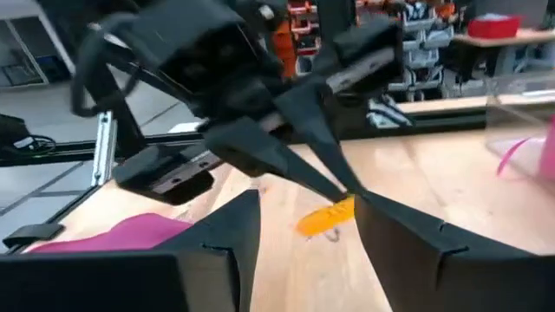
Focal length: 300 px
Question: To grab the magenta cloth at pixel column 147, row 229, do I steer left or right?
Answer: The magenta cloth at pixel column 147, row 229? left.

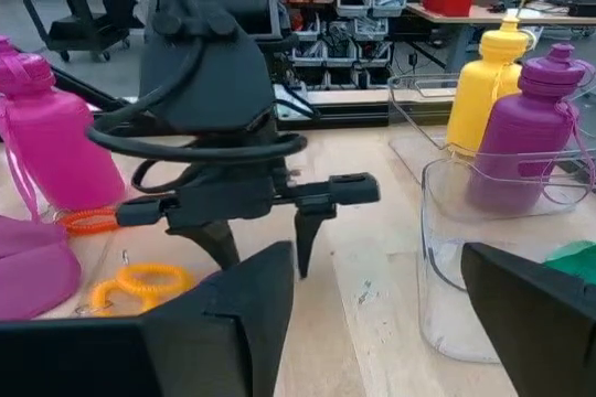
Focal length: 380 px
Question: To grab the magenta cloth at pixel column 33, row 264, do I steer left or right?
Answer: The magenta cloth at pixel column 33, row 264? left.

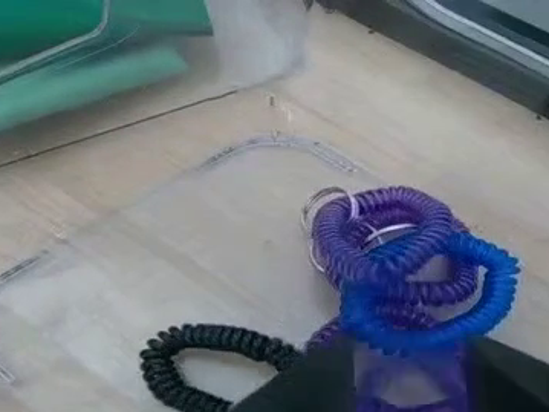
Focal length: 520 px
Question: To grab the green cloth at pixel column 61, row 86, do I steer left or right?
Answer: The green cloth at pixel column 61, row 86? left.

